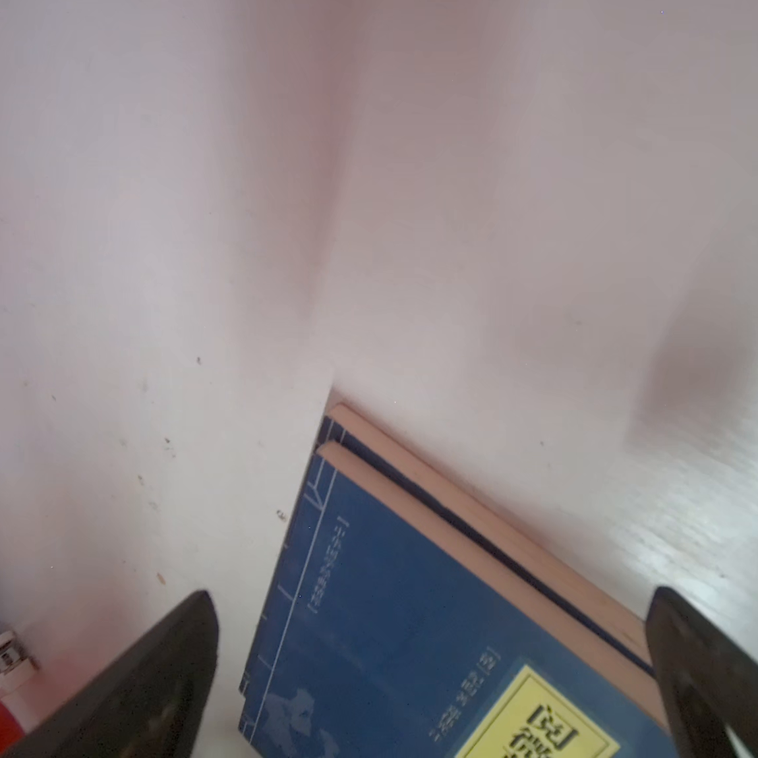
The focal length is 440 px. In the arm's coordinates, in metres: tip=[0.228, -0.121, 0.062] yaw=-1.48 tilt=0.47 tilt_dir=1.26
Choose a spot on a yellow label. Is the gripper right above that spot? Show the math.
Yellow label: pixel (533, 723)
Going straight down, the gripper lands at: (511, 481)
Offset right in the picture ≈ 0.016 m
Offset up in the picture ≈ -0.069 m
Picture right, in the arm's axes = (cos(yaw), sin(yaw)) = (cos(-1.48), sin(-1.48)) = (0.091, -0.996)
Picture up, in the arm's axes = (-sin(yaw), cos(yaw)) = (0.996, 0.091)
Move = offset right × picture right + offset up × picture up = 0.016 × (0.091, -0.996) + (-0.069) × (0.996, 0.091) = (-0.067, -0.022) m
Target = tip + move = (0.228, -0.121) + (-0.067, -0.022) = (0.161, -0.143) m
Length of the move = √((-0.067)² + (-0.022)²) = 0.071 m
Lined up (within 0.02 m)? 0.071 ≥ 0.02, so no
